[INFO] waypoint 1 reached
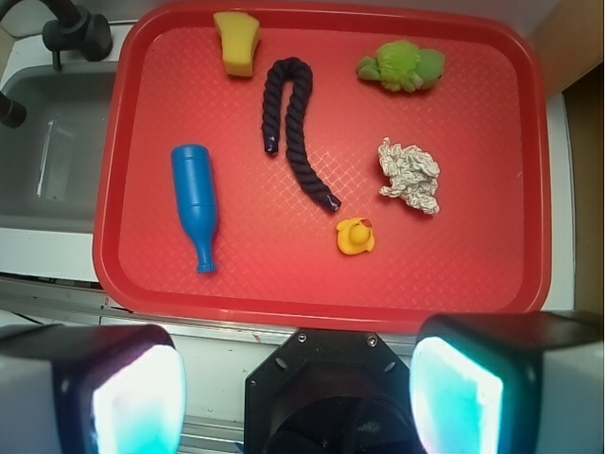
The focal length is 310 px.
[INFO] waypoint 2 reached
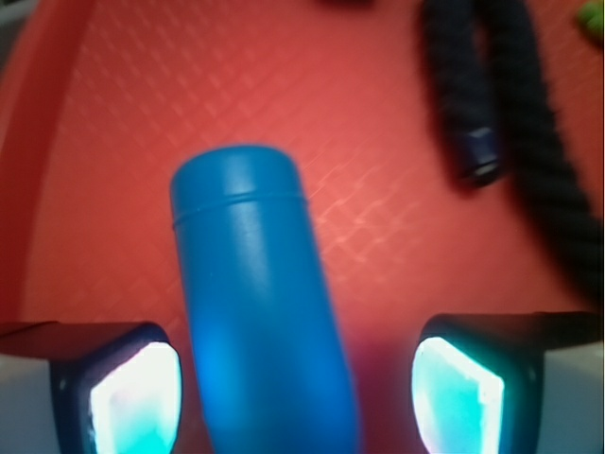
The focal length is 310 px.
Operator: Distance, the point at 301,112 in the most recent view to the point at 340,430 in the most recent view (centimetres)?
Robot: It's about 9.5 centimetres.
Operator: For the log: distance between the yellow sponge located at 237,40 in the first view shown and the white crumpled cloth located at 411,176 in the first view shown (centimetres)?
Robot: ~20.3 centimetres
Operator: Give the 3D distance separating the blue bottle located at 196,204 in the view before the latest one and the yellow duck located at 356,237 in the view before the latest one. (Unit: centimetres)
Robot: Somewhere around 14.4 centimetres.
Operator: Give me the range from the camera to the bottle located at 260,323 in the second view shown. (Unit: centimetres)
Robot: That's 6.3 centimetres.
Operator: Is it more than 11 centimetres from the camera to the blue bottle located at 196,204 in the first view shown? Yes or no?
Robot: yes
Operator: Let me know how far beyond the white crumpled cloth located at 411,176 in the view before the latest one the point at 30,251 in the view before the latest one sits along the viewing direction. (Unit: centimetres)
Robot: 4.7 centimetres behind.
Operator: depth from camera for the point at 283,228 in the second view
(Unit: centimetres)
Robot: About 7.0 centimetres from the camera.
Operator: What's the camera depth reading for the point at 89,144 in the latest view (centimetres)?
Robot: The depth is 10.5 centimetres.
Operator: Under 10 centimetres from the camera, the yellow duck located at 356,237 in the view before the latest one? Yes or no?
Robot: no
